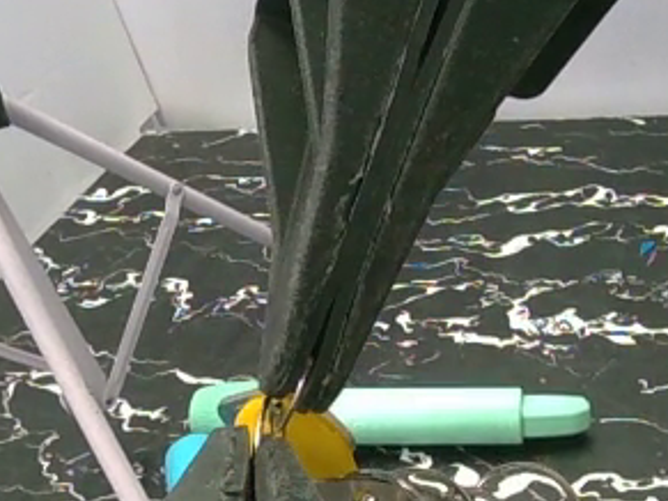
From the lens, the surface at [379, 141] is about 130 millimeters away.
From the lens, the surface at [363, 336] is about 142 millimeters away.
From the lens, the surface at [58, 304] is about 459 millimeters away.
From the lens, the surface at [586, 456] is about 497 millimeters away.
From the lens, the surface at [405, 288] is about 658 millimeters away.
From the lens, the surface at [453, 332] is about 607 millimeters away.
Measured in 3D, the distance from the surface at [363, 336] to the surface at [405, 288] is 518 millimeters.
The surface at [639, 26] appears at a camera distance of 756 millimeters.
